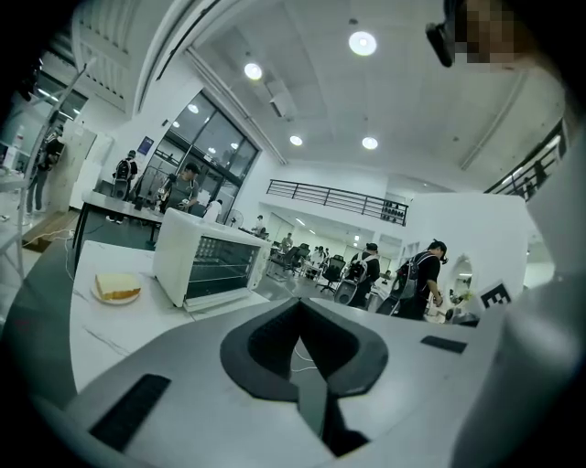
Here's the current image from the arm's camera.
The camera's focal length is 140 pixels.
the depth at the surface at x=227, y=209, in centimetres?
483.7 cm

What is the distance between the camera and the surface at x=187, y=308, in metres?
0.299 m

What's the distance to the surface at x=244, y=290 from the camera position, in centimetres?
56.4 cm

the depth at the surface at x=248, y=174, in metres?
5.026 m

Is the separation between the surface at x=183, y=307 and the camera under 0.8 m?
yes

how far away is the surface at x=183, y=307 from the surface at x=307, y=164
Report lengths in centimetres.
638.2 cm

